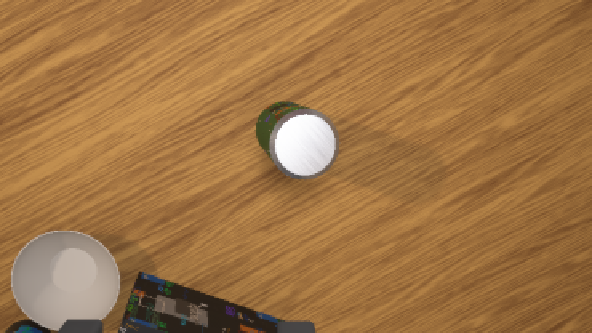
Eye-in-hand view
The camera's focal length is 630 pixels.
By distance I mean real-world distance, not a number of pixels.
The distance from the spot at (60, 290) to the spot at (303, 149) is 0.29m.
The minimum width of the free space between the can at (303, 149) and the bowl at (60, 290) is 0.17m.
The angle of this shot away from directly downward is 12 degrees.
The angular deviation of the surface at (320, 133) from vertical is 89 degrees.
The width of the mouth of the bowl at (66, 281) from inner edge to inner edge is 0.09m.
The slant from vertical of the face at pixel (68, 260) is 90 degrees.
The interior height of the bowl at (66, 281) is 0.03m.
